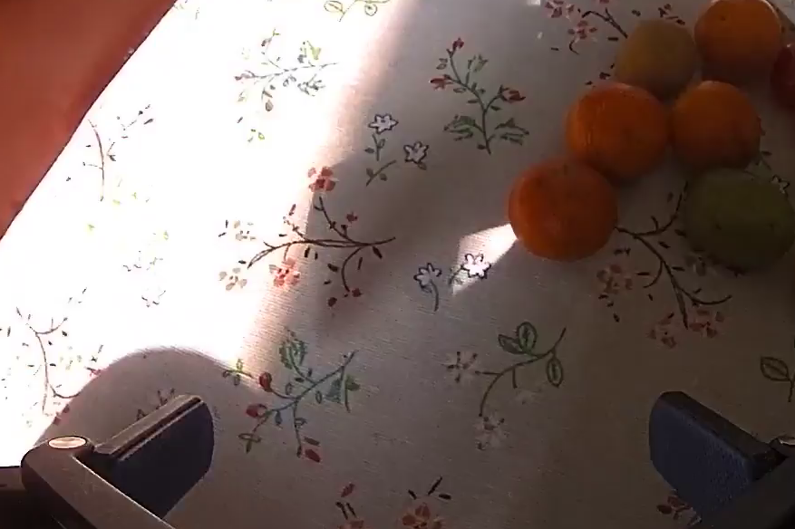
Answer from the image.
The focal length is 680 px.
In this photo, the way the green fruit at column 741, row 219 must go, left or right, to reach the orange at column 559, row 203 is left.
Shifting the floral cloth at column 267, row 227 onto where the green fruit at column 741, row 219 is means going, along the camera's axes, 14.6 centimetres to the right, 0.2 centimetres up and 4.5 centimetres back.
